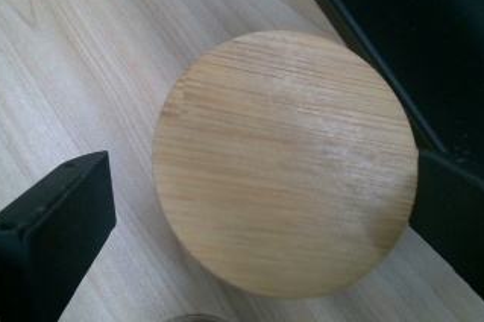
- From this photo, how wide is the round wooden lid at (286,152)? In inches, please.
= 2.6
